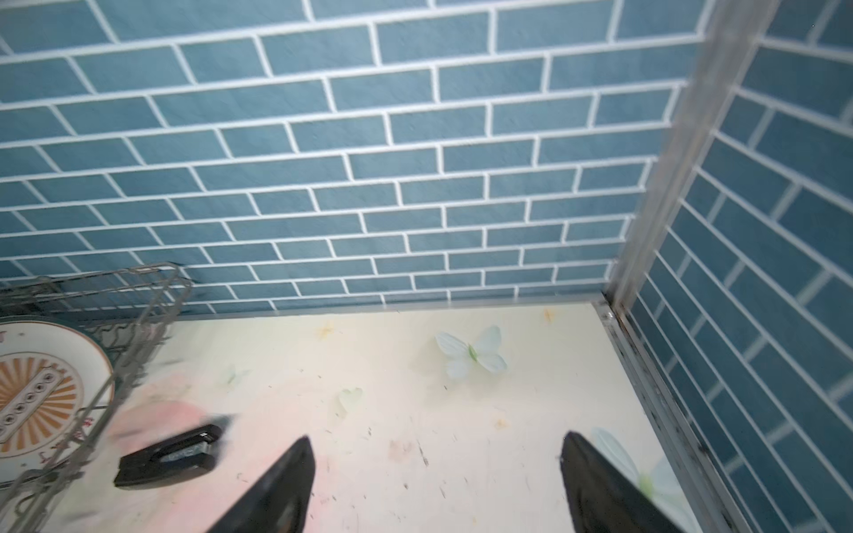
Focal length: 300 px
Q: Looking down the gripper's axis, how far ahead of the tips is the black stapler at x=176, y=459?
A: 16.4 centimeters.
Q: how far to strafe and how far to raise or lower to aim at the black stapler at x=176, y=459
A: Left: 30.8 centimeters, down: 25.7 centimeters.
